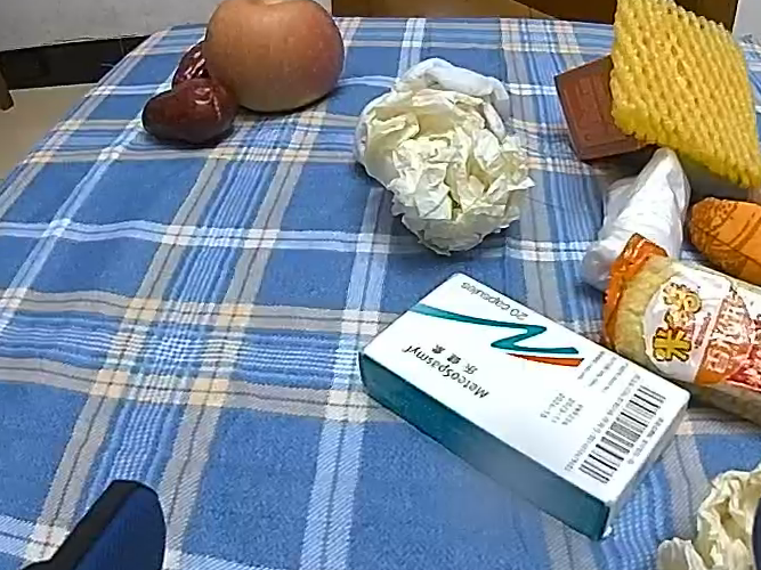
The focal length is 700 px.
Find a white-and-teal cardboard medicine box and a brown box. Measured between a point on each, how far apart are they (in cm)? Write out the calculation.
White-and-teal cardboard medicine box: pixel (525, 399), depth ~ 19.8 cm
Brown box: pixel (593, 114), depth ~ 31.6 cm
Difference across the image ~ 12.0 cm
Depth difference = 31.6 - 19.8 = 11.8 cm
Distance = sqrt(difference across the image**2 + depth difference**2) = sqrt(12.0**2 + 11.8**2) = 16.8 cm
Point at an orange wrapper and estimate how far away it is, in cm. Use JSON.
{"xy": [759, 239], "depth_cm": 26.1}
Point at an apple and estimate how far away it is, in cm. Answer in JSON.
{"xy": [276, 51], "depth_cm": 33.7}
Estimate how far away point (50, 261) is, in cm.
26.9
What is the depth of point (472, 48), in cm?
44.1
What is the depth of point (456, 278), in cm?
23.7
